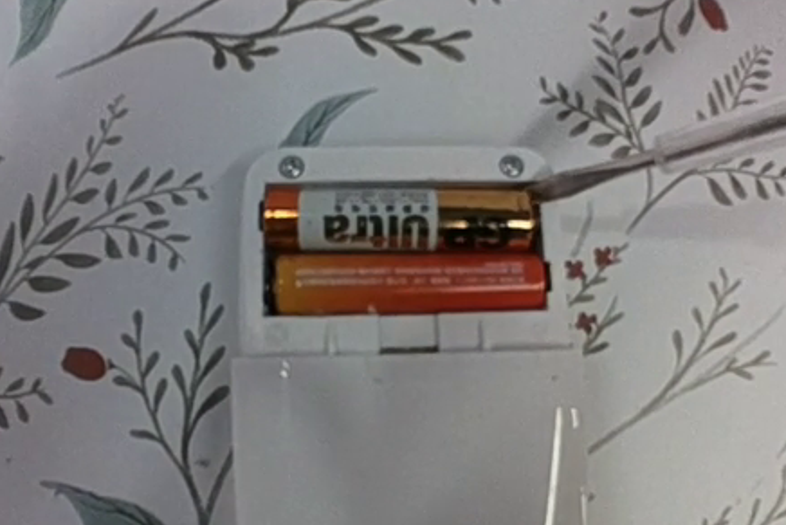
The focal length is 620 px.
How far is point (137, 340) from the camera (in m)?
0.104
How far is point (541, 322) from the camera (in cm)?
9.5
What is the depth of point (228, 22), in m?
0.117
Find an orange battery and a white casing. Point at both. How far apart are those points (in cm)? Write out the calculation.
Orange battery: at (321, 284), depth ≈ 9.2 cm
White casing: at (410, 482), depth ≈ 8.6 cm
Difference in the image plane ≈ 3.2 cm
Depth difference = 9.2 - 8.6 = 0.6 cm
Total distance = sqrt(difference in the image plane^2 + depth difference^2) = sqrt(3.2^2 + 0.6^2) = 3.3 cm
